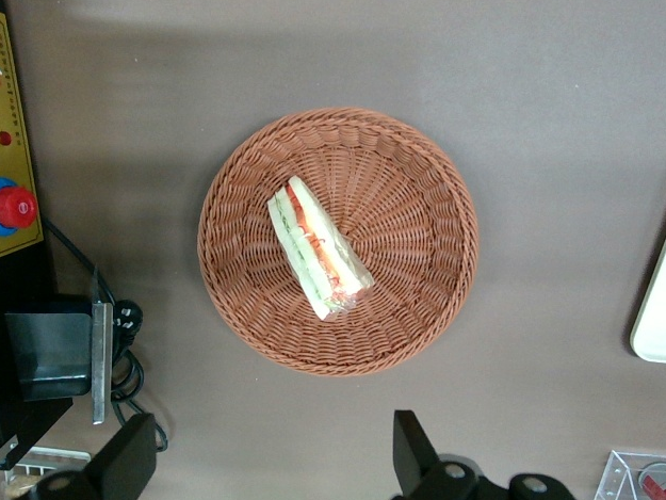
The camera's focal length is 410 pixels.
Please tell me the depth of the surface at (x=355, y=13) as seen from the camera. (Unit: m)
0.422
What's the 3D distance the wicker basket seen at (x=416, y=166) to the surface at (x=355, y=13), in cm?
16.7
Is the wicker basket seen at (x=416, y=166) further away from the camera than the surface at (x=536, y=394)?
No.
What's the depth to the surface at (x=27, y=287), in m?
0.463
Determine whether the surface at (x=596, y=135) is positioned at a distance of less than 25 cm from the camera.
No.
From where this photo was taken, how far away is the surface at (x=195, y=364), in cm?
54.1
